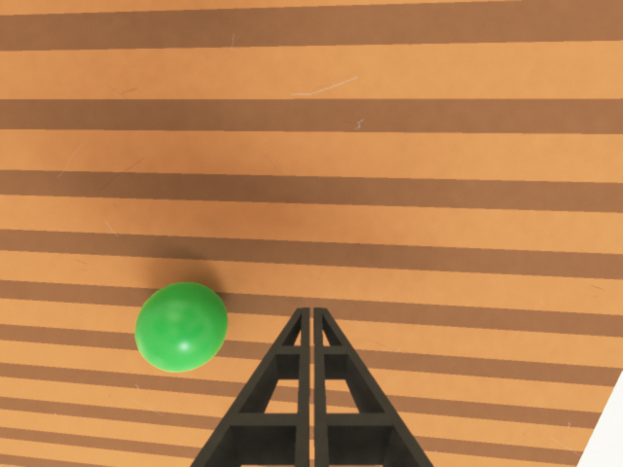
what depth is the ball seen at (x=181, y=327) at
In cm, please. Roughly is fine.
10 centimeters

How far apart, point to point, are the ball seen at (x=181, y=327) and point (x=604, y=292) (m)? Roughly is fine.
0.15 meters

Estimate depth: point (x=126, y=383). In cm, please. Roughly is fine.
16 centimeters

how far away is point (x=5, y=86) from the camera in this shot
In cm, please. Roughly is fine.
11 centimeters

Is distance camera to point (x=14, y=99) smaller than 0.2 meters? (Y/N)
Y

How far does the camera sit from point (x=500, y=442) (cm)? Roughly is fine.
15 centimeters

